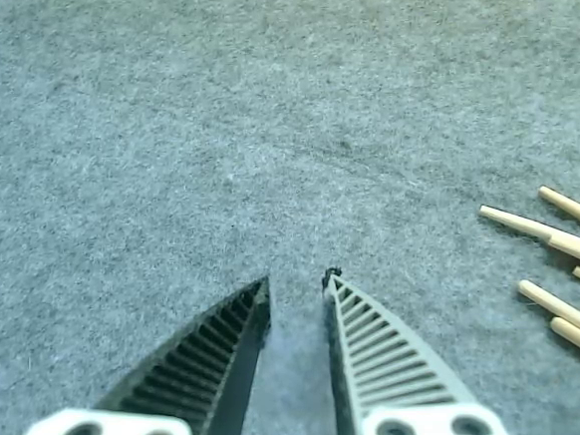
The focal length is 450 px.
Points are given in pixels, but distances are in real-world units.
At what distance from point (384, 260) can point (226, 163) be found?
10.2 cm

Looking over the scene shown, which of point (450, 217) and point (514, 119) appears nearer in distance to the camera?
point (450, 217)

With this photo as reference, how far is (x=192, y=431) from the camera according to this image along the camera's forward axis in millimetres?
78

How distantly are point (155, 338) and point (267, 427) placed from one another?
0.063 metres

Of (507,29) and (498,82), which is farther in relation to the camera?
(507,29)

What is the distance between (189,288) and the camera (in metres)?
0.206

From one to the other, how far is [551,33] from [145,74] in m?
0.245

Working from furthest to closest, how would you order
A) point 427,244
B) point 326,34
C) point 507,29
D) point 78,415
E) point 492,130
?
point 326,34
point 507,29
point 492,130
point 427,244
point 78,415

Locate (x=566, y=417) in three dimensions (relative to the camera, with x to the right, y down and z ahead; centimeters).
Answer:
(9.4, 6.8, 15.2)

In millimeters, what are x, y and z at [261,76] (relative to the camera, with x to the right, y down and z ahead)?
(-17, -86, 276)

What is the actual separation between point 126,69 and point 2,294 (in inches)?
6.46

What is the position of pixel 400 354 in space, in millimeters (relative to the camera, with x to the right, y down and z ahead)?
(25, 31, 102)

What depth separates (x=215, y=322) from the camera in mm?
116

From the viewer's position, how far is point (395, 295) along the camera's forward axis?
186 millimetres

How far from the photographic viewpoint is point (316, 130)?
0.243m

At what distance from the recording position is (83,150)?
0.886ft

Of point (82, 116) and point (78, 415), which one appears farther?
point (82, 116)

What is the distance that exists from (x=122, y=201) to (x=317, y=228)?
109mm

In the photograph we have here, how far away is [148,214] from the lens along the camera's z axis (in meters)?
0.235

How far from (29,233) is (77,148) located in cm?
6.0

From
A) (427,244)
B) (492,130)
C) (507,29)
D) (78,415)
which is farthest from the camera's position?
(507,29)

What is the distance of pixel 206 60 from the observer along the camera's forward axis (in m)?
0.295

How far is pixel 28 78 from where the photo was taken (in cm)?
32.0
